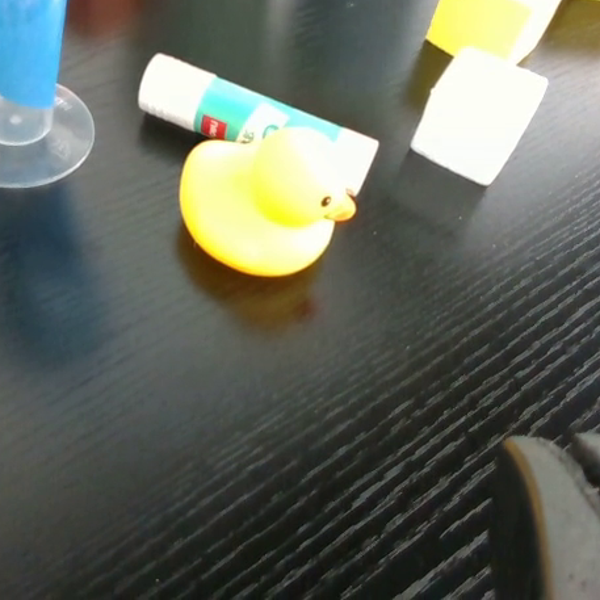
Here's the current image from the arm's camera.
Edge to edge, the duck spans 2.1 in.
